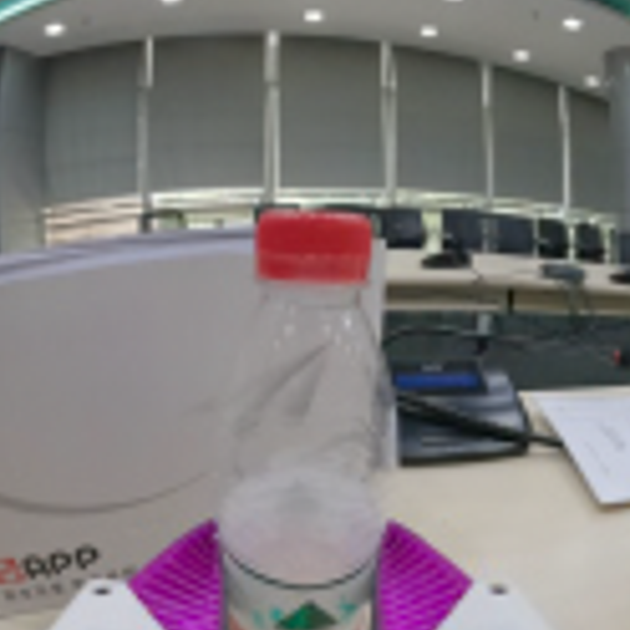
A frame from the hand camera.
Prompt: Need depth of the dark folder at pixel column 459, row 408 from the camera.
Response: 0.44 metres.

Prompt: Need depth of the long wooden table at pixel column 571, row 520 from the camera.
Response: 0.30 metres.

Prompt: Need depth of the surface at column 480, row 144 from the camera.
Response: 4.79 metres.

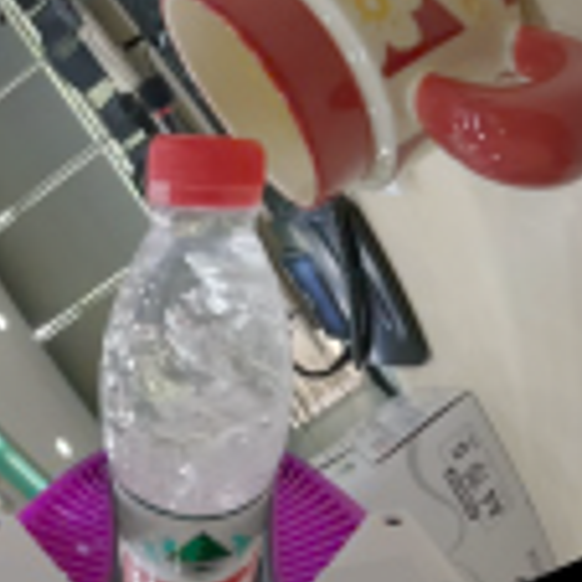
Prompt: Need depth of the red cap at pixel column 208, row 172 from the camera.
Response: 0.10 metres.

Prompt: Need depth of the surface at column 430, row 512 from the camera.
Response: 0.35 metres.

Prompt: Need depth of the pale table at pixel column 569, row 296 from the camera.
Response: 0.18 metres.

